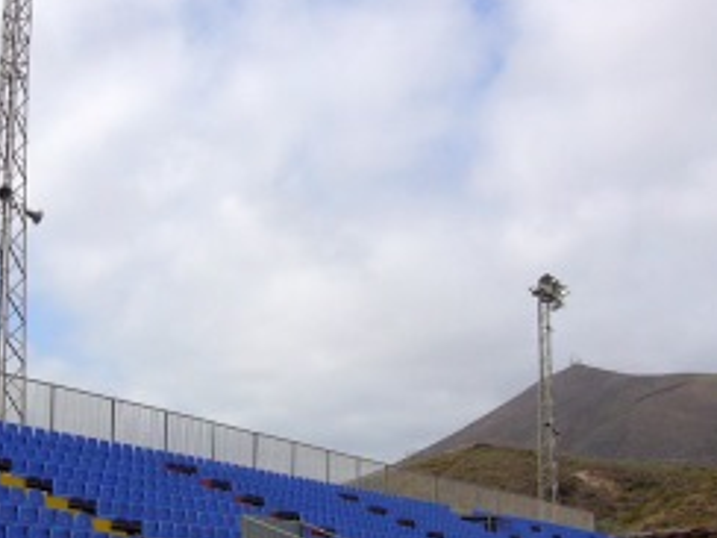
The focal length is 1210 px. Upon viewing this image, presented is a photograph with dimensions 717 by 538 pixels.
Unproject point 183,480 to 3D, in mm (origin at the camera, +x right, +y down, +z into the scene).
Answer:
(-3309, 4025, 22576)

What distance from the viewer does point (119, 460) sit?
21.5 metres

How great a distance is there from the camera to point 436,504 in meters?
36.1

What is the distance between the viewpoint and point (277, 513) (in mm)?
23510

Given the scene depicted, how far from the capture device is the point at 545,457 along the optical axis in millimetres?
47947

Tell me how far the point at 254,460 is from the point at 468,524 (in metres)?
10.8

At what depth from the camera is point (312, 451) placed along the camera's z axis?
3010 cm

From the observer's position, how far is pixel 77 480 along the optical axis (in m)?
19.1

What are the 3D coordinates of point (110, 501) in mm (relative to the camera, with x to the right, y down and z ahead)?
(-3970, 3724, 18918)

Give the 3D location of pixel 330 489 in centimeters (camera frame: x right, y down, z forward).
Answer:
(-68, 541, 2938)

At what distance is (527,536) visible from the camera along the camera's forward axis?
38.9 m

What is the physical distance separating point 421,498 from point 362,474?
3700 millimetres

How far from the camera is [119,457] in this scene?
71.3ft

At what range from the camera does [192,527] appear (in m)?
19.7
